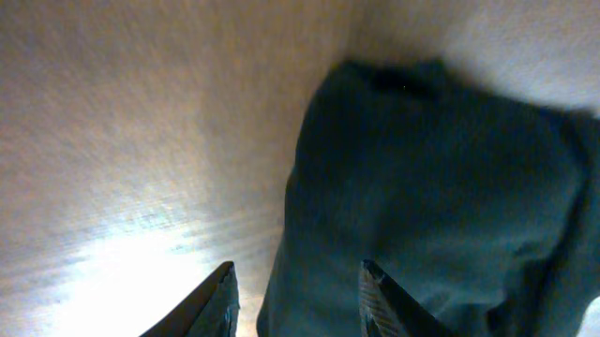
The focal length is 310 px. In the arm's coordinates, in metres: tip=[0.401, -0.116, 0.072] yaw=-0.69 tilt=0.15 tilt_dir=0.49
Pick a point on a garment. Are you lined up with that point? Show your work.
Garment: at (442, 188)
Spot straight below the gripper: (291, 186)
Offset right in the image: about 0.085 m
Offset up in the image: about -0.001 m
Image right, in the arm's axes = (cos(yaw), sin(yaw)) = (cos(-0.69), sin(-0.69)) = (0.771, -0.637)
Image up, in the arm's axes = (-sin(yaw), cos(yaw)) = (0.637, 0.771)
Move = offset right * image right + offset up * image up = 0.085 * (0.771, -0.637) + (-0.001) * (0.637, 0.771) = (0.065, -0.055) m
New position = tip + move = (0.401, -0.116) + (0.065, -0.055) = (0.466, -0.171) m
Distance to move = sqrt(0.065^2 + (-0.055)^2) = 0.085 m
Lined up (within 0.02 m)? 0.085 >= 0.02, so no
